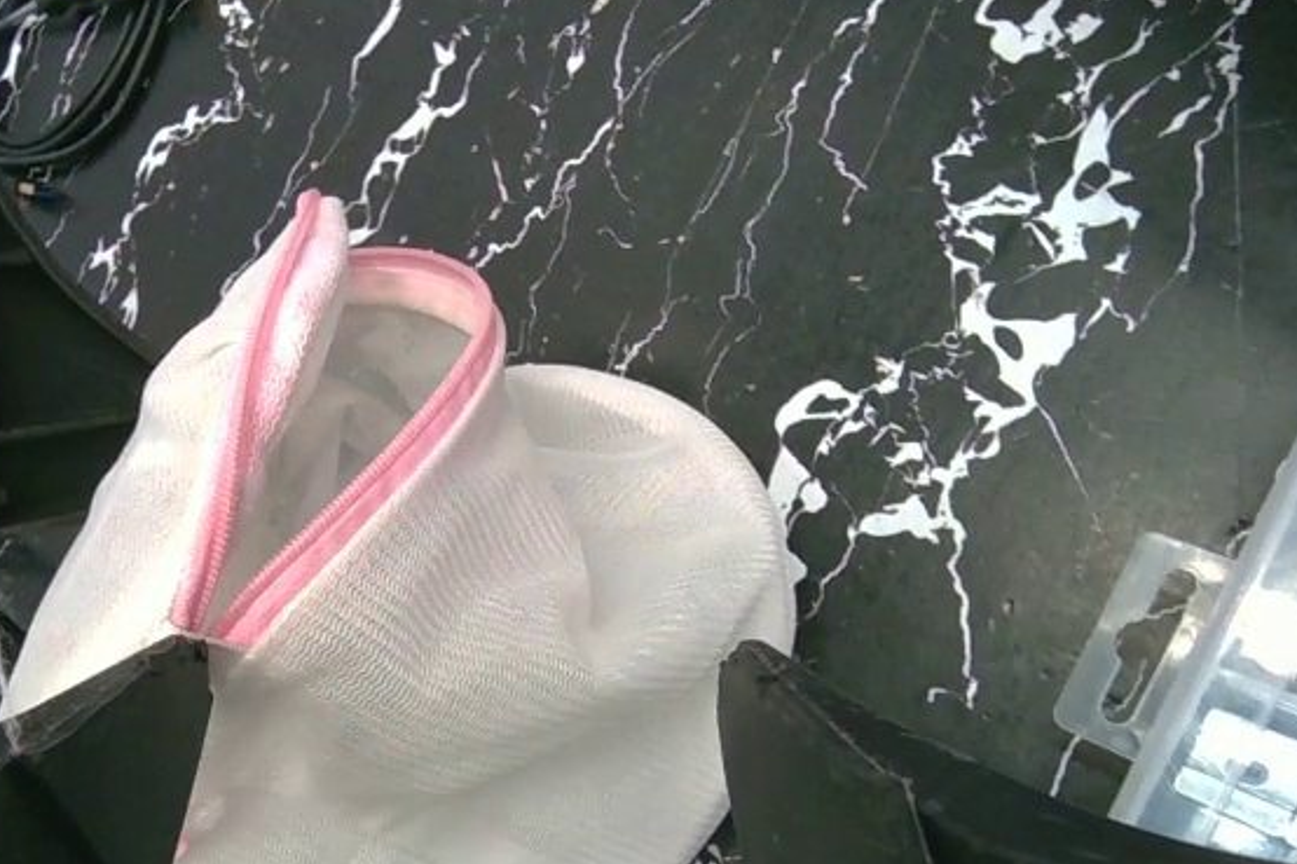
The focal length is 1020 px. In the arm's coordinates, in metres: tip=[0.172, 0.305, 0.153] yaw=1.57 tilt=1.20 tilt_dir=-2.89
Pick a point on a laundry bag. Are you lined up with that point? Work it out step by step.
Laundry bag: pixel (455, 542)
Spot straight below the gripper: (539, 677)
Offset right in the picture ≈ -0.002 m
Offset up in the picture ≈ 0.019 m
Picture right, in the arm's axes = (cos(yaw), sin(yaw)) = (cos(1.57), sin(1.57)) = (0.001, 1.000)
Picture up, in the arm's axes = (-sin(yaw), cos(yaw)) = (-1.000, 0.001)
Move = offset right × picture right + offset up × picture up = -0.002 × (0.001, 1.000) + 0.019 × (-1.000, 0.001) = (-0.019, -0.002) m
New position = tip + move = (0.172, 0.305) + (-0.019, -0.002) = (0.153, 0.303) m
Length of the move = √((-0.019)² + (-0.002)²) = 0.019 m
Lined up (within 0.02 m)? 0.019 < 0.02, so yes
